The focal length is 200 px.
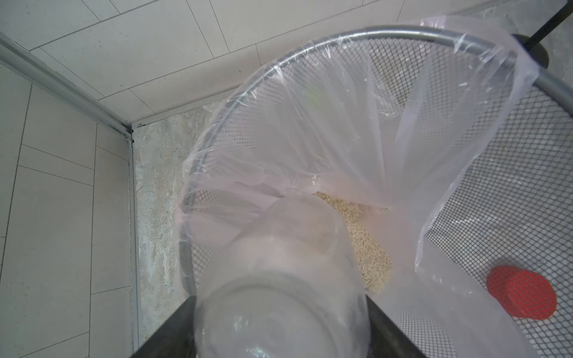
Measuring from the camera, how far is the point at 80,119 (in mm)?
419

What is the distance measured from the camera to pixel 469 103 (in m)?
0.148

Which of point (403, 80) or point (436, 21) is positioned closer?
point (436, 21)

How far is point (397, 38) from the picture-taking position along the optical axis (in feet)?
0.490

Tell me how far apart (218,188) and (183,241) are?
0.043 m

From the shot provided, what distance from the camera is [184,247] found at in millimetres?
132

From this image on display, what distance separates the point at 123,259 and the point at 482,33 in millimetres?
634

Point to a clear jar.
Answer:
(288,263)

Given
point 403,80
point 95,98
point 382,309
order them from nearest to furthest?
1. point 403,80
2. point 382,309
3. point 95,98

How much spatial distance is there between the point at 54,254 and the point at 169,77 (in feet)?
1.284

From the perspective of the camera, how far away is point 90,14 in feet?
1.139

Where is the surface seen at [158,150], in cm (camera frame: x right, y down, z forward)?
(-29.4, -8.5, 48.9)

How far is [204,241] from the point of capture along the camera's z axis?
140mm

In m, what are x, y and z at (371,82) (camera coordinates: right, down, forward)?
(0.081, -0.086, 0.175)

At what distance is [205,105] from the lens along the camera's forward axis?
0.503m

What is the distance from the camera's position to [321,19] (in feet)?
1.411

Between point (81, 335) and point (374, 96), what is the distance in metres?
0.560

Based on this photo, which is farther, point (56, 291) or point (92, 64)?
point (92, 64)
